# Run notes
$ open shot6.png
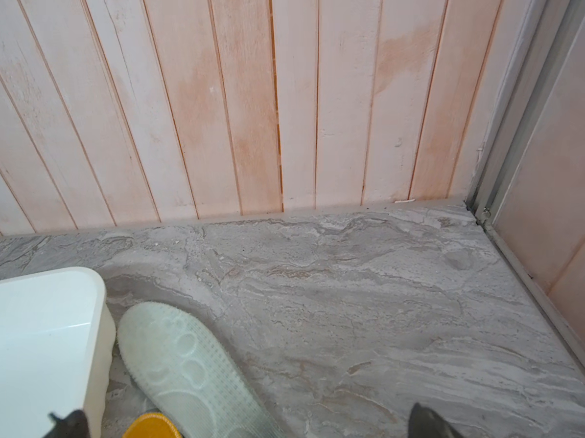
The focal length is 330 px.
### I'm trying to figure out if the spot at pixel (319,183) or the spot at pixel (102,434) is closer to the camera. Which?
the spot at pixel (102,434)

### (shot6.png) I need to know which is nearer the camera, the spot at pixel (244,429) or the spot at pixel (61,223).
the spot at pixel (244,429)

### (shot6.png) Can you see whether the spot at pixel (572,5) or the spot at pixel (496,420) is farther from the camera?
the spot at pixel (572,5)

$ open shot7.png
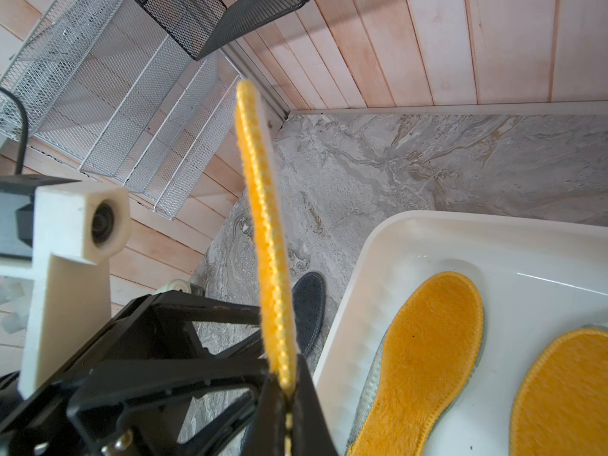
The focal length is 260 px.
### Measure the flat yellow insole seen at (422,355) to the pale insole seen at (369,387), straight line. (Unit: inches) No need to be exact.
3 inches

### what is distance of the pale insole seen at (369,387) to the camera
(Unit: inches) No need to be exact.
11 inches

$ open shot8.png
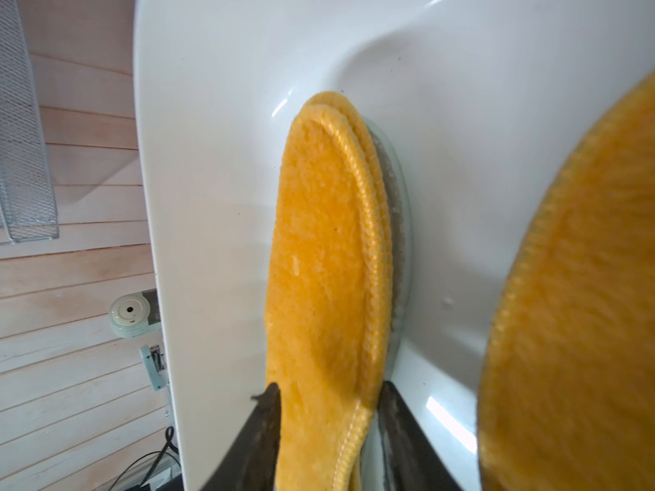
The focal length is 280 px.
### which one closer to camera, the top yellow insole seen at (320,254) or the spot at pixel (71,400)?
the top yellow insole seen at (320,254)

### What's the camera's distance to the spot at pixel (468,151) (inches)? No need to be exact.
3 inches

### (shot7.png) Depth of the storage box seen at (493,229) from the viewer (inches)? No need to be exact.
10 inches

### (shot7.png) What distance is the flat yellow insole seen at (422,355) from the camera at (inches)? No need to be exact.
10 inches

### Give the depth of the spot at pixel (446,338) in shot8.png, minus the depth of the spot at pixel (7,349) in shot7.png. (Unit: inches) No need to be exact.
-17 inches

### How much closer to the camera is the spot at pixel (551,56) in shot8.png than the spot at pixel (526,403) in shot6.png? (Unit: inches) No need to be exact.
9 inches

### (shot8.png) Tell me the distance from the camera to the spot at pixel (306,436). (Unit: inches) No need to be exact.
4 inches

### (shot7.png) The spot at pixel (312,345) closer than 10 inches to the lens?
no

